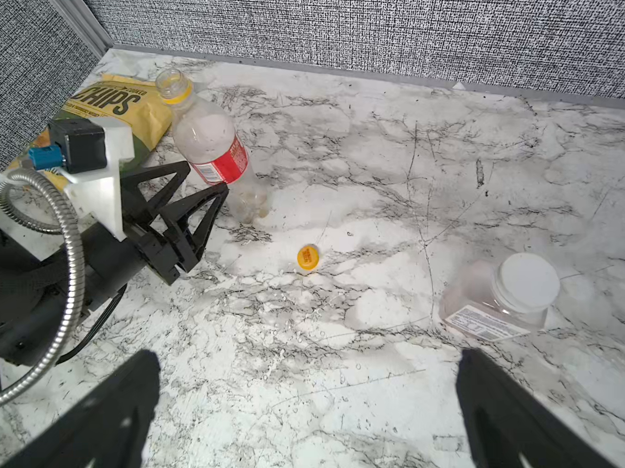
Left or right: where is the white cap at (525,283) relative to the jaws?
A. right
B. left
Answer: A
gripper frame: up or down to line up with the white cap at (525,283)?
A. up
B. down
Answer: B
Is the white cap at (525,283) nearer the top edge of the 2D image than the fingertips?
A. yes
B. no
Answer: A
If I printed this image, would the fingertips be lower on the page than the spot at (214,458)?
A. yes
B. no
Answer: B
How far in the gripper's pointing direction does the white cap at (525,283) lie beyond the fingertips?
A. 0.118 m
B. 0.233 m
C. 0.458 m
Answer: A
